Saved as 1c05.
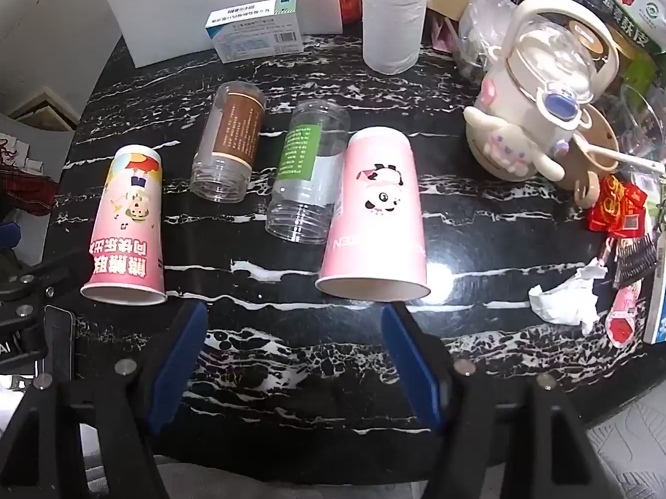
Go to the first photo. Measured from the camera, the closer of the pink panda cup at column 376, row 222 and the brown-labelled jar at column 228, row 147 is the pink panda cup.
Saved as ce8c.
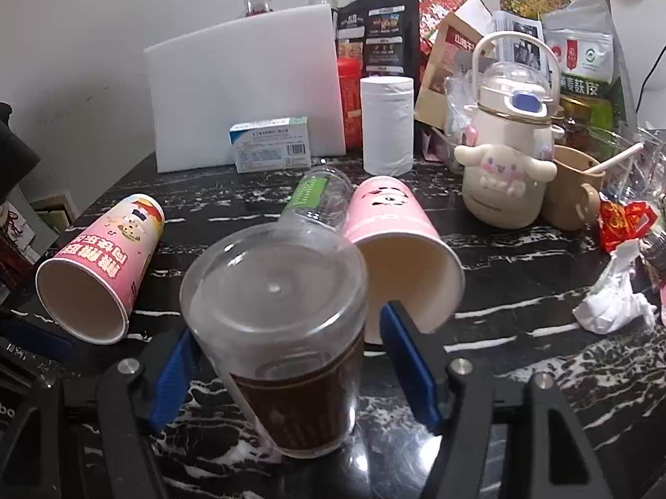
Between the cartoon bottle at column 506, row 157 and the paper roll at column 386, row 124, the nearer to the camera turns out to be the cartoon bottle.
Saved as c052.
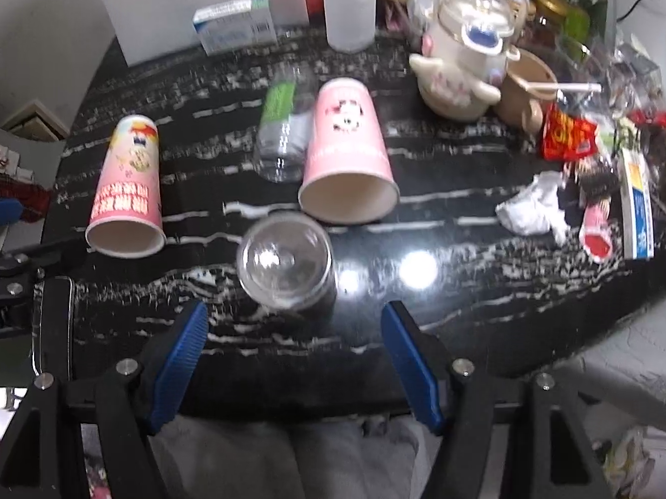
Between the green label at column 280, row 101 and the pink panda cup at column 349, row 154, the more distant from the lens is the green label.
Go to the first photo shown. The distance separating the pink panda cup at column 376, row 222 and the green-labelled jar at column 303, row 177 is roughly 7.4cm.
